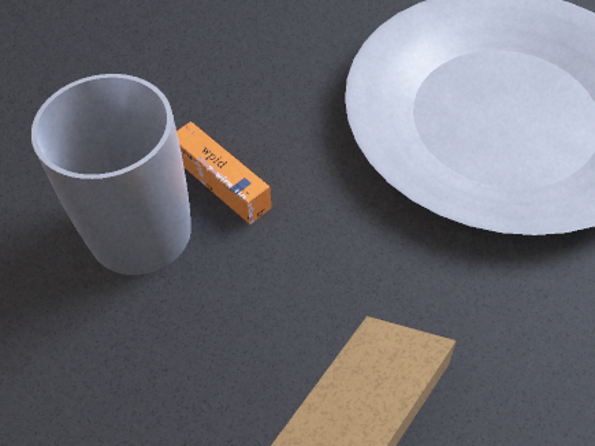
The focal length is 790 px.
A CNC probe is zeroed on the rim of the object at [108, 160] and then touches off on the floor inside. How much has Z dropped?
99 mm.

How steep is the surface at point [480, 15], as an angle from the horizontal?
21°.

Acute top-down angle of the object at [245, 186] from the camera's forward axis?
41°.

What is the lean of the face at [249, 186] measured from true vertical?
90°.

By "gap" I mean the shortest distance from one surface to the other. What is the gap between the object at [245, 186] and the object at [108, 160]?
20 mm.

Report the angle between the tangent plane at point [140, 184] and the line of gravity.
0°.

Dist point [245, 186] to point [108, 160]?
91 mm.

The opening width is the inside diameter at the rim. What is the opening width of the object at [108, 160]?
73 mm.

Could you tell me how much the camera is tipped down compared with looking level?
55°.

